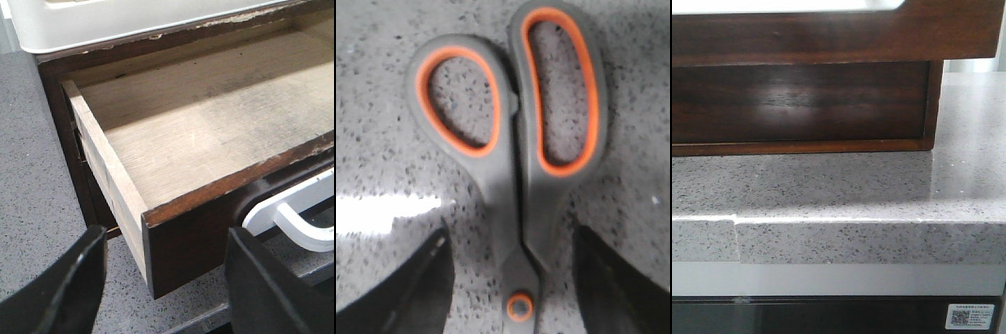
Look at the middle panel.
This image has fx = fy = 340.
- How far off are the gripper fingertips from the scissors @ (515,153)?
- The gap is 38 millimeters.
